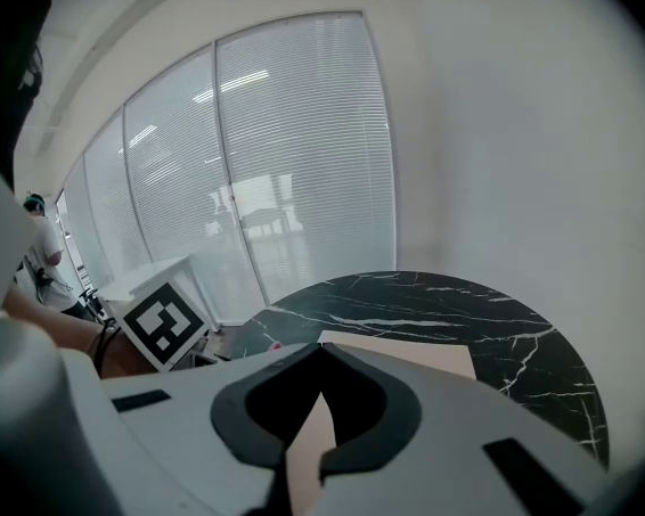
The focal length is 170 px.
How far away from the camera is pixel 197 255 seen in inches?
49.47

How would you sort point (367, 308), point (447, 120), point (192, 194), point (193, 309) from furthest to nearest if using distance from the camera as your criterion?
point (192, 194)
point (447, 120)
point (367, 308)
point (193, 309)

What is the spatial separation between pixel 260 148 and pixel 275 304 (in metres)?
1.01

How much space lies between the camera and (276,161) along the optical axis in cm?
100.6

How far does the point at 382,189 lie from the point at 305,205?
20.22 inches

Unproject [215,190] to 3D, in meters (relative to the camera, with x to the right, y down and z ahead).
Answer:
(-0.758, -0.478, 1.072)

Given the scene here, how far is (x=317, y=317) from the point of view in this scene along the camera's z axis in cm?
42.3

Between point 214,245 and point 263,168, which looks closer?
point 263,168

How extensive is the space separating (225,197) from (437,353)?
4.444 feet

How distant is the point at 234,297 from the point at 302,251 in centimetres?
75.8

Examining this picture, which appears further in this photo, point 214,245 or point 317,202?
point 214,245

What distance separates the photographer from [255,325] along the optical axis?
0.42 metres

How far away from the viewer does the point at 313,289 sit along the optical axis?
549 millimetres

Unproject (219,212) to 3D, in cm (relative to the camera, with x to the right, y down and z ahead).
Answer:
(-75.0, -33.1, 112.8)

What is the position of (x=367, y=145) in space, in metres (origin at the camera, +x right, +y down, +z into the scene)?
(0.281, -0.711, 0.953)

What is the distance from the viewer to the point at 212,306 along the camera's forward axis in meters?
1.44

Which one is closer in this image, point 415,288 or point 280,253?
point 415,288

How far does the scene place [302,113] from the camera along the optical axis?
890mm

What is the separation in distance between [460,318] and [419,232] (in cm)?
91.0

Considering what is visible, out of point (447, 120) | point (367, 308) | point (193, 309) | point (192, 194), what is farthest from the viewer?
point (192, 194)

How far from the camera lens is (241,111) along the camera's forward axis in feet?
2.87

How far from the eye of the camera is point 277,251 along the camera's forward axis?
1.23 m

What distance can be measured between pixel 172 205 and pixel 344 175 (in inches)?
53.42
